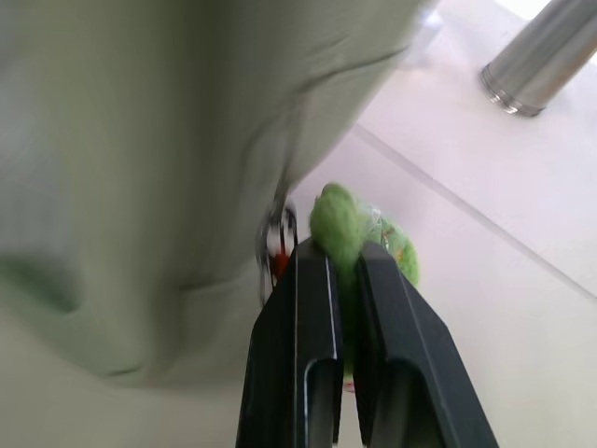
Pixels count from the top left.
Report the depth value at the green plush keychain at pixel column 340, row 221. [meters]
~0.080 m
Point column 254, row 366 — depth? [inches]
~2.4 in
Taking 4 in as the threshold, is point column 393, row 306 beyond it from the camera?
No
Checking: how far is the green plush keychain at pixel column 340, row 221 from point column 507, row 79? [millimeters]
~307 mm
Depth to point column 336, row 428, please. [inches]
~2.6 in
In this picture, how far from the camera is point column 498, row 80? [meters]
~0.308 m
